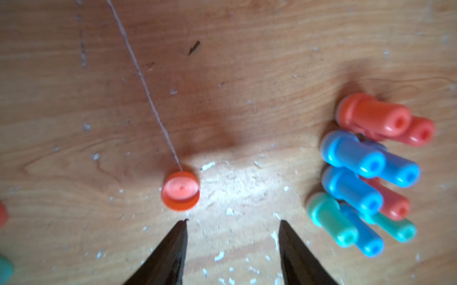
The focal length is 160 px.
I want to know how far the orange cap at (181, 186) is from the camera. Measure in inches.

4.5 in

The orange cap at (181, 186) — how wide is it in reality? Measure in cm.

2.6 cm

